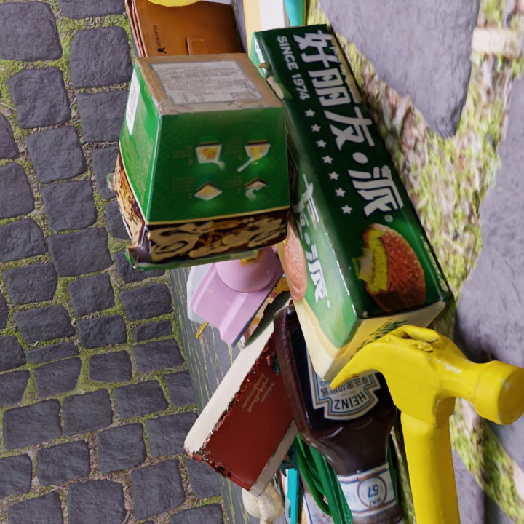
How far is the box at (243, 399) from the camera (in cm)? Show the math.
Edge pixels: (289, 293), (190, 457)
True span ~ 16.6 cm
Span in the image = sqrt((289 - 190)**2 + (457 - 293)**2) = 192 px
Focal length ~ 670 px
Depth = focal length * true span / span in the image = 670 * 16.6 / 192 = 57.9 cm
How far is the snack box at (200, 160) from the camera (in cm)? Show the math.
Edge pixels: (200, 54), (200, 263)
True span ~ 14.0 cm
Span in the image = 263 - 54 = 209 px
Depth = focal length * true span / span in the image = 670 * 14.0 / 209 = 44.9 cm
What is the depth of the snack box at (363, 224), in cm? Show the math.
Edge pixels: (255, 31), (384, 335)
True span ~ 23.8 cm
Span in the image = sqrt((384 - 255)**2 + (335 - 31)**2) = 330 px
Depth = focal length * true span / span in the image = 670 * 23.8 / 330 = 48.3 cm
